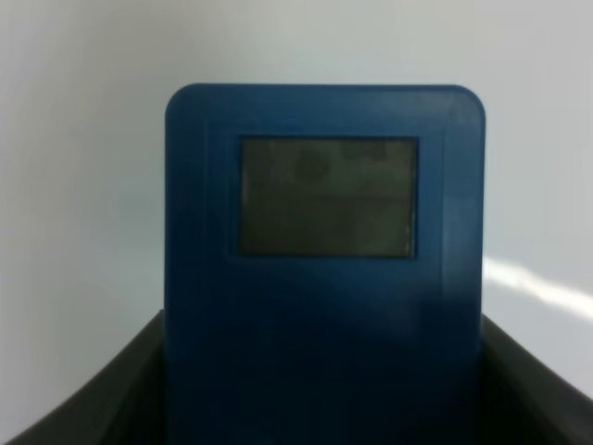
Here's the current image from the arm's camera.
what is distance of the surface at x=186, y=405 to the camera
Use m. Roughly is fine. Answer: 0.09
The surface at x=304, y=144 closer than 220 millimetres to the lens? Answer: Yes
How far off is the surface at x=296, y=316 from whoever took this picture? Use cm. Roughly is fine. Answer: 9
